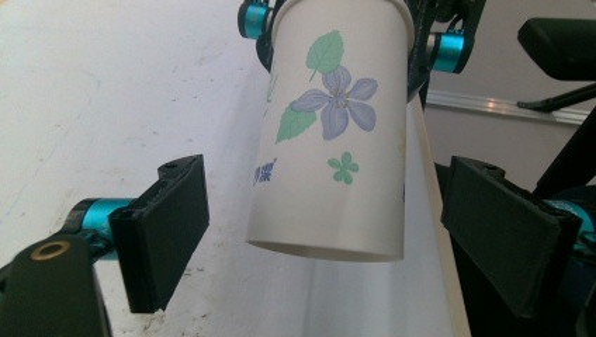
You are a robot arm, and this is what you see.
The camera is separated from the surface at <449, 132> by 105.8 cm.
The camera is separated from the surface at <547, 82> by 104.6 cm.
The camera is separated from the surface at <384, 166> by 10.1 cm.
